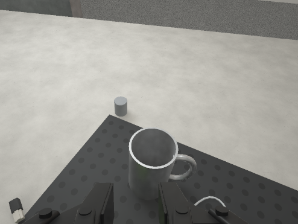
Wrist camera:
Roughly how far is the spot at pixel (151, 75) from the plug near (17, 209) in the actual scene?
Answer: 44.3 cm.
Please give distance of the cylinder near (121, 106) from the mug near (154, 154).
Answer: 14.3 cm.
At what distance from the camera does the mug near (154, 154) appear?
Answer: 33.4 cm.
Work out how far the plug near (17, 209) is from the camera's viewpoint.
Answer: 28.0 cm.
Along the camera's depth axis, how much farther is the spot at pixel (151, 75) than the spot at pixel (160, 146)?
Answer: 26.1 cm.
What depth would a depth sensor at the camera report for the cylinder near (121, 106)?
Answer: 42.2 cm.
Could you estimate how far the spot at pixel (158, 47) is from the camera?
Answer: 69.9 cm.
